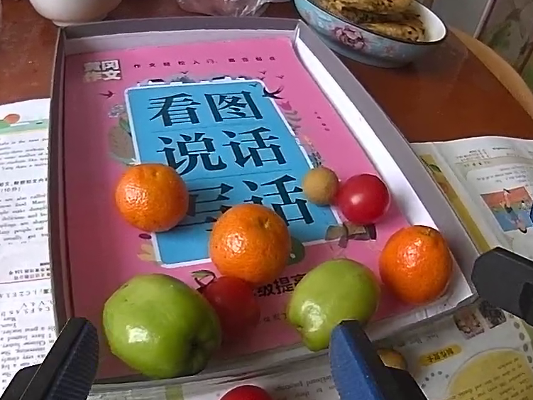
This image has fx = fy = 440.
### To slide the shallow box tray at (370, 125) away from the centre of the photo, which side of it should you push on, right or left?
left

### If the two vertical halves of the frame changed places, would the part of the shallow box tray at (370, 125) be found to the right of the centre line?
no

